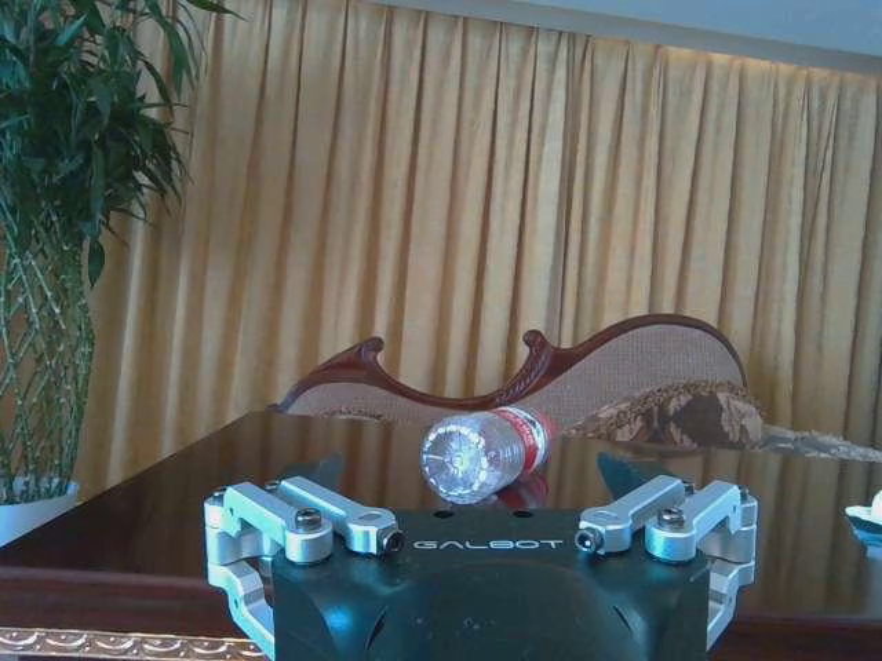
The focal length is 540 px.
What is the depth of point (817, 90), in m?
2.594
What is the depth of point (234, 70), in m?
2.310
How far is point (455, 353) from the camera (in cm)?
242.6
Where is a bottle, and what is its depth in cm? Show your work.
Location: (476, 453)
Opposite edges: (470, 415), (505, 485)
Size in the image = √((505 − 470)² + (485 − 415)²) = 78 px
Actual size ≈ 5.9 cm
Distance = focal length × actual size ÷ size in the image = 540 × 5.9 ÷ 78 = 40.8 cm
